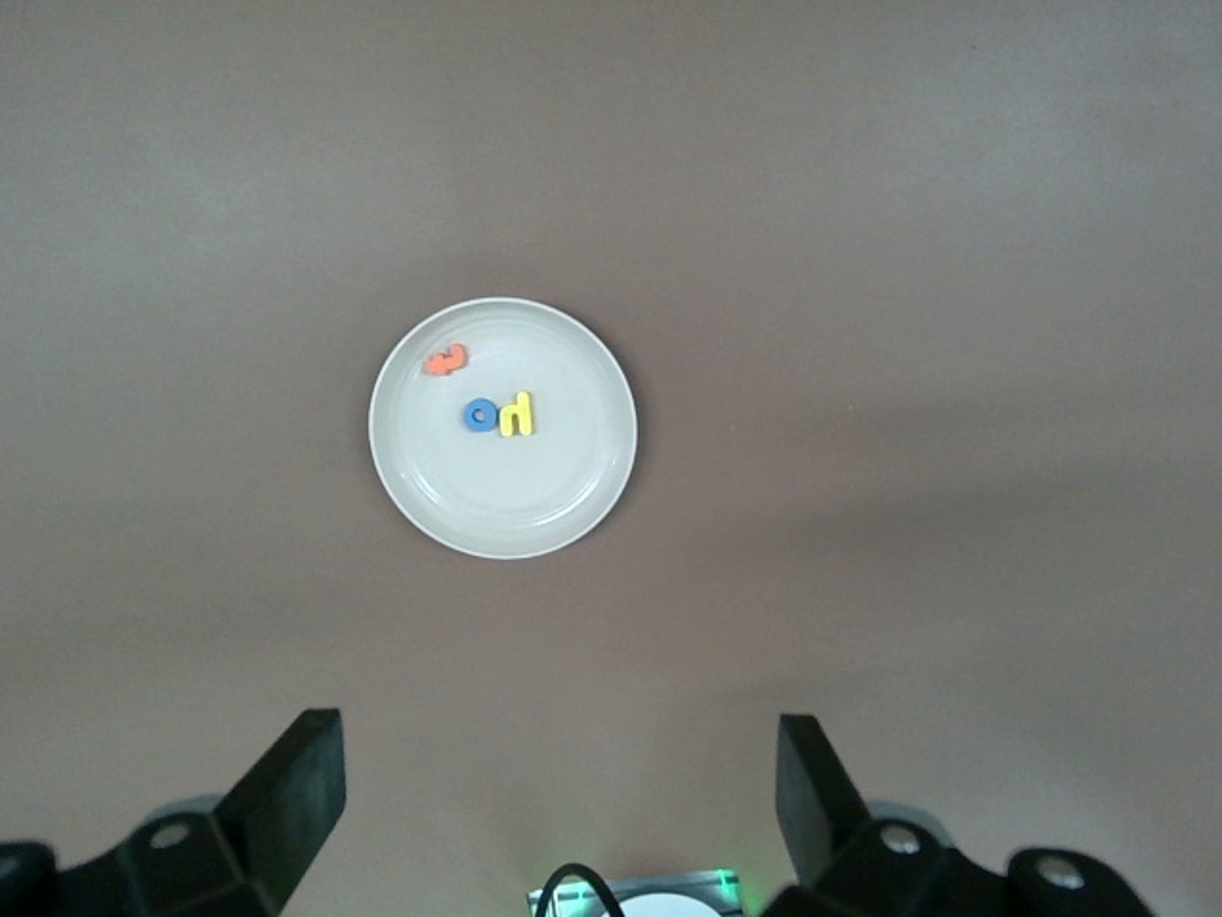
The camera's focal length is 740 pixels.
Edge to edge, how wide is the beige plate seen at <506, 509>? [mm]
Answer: About 200 millimetres
